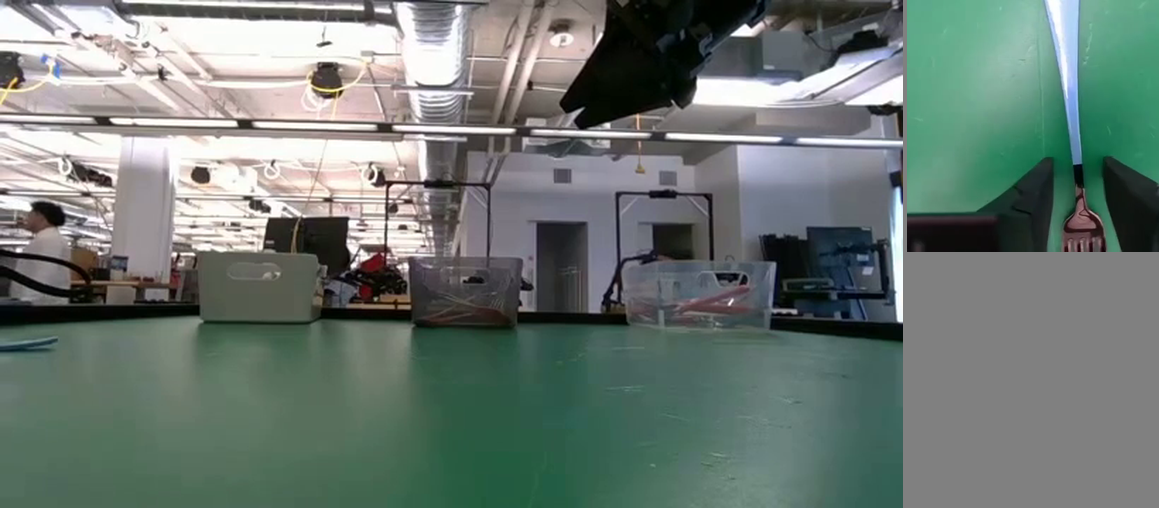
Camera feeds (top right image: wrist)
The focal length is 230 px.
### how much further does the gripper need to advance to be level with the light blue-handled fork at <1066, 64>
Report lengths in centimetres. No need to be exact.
About 1 cm.

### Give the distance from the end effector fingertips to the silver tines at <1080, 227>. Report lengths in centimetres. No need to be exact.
About 3 cm.

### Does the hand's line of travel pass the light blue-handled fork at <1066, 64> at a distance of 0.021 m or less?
Nope.

